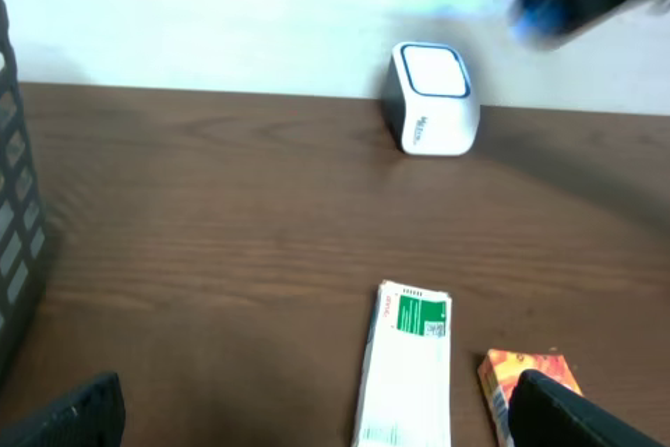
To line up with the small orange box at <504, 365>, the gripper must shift right.
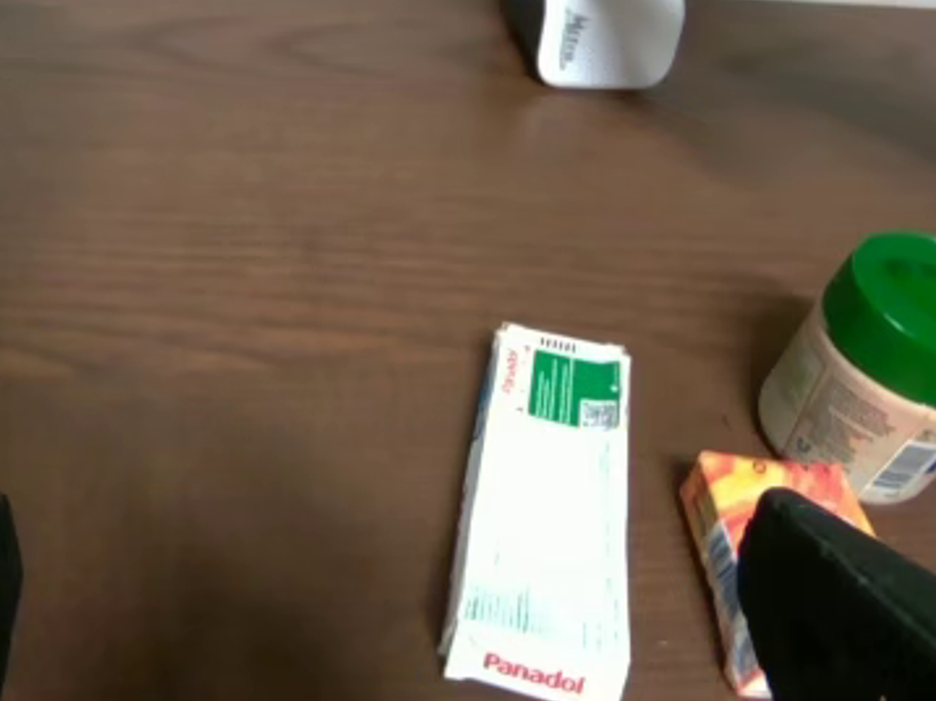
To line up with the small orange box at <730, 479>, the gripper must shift right.
